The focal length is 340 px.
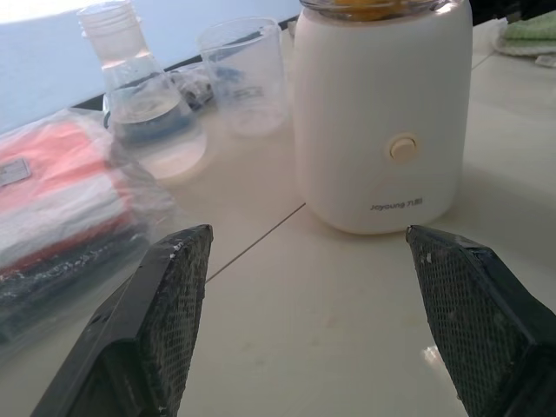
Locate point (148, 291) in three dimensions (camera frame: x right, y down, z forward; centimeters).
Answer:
(-2.4, 1.5, 6.4)

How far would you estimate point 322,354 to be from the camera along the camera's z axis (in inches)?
8.61

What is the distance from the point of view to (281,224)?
0.31 m

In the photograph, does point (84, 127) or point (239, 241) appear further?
point (84, 127)

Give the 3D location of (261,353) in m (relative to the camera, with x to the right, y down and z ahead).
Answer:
(-0.010, 0.095, 0.225)

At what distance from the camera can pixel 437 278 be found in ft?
0.28

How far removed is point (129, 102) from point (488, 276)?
33.9cm

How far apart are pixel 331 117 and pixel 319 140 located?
0.02 metres

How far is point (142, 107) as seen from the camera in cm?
33.4

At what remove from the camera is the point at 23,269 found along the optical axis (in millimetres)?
249

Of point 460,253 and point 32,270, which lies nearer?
point 460,253

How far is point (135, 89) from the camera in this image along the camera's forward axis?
325mm

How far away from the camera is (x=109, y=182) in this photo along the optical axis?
0.29m

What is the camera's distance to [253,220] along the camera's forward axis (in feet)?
1.06

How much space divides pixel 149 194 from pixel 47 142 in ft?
0.57

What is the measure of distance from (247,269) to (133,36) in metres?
0.23
